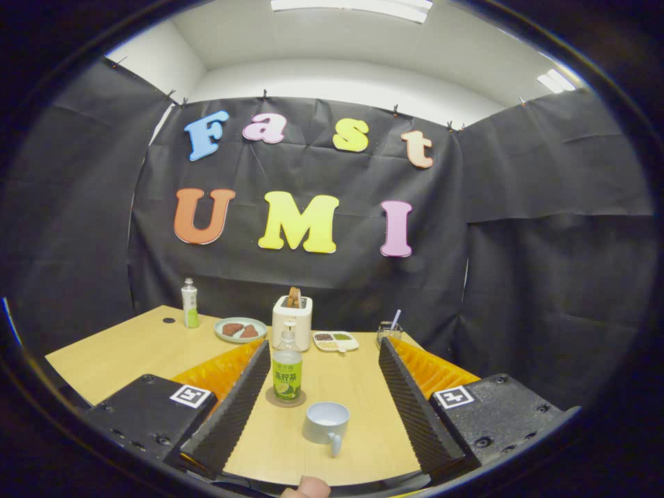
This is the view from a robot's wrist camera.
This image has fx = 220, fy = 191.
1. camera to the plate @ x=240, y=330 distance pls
The depth of the plate @ x=240, y=330 is 72.9 cm.
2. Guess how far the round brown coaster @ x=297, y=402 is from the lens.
Looking through the camera, the round brown coaster @ x=297, y=402 is about 38.2 cm away.
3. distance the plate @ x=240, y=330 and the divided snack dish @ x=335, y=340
Taking depth into account, the plate @ x=240, y=330 and the divided snack dish @ x=335, y=340 are 35.6 cm apart.
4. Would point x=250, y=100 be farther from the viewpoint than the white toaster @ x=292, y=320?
yes
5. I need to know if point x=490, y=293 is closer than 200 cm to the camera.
yes
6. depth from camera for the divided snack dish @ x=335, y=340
The divided snack dish @ x=335, y=340 lies at roughly 75.0 cm from the camera.
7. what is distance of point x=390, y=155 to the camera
The camera is separated from point x=390, y=155 by 105.0 cm.
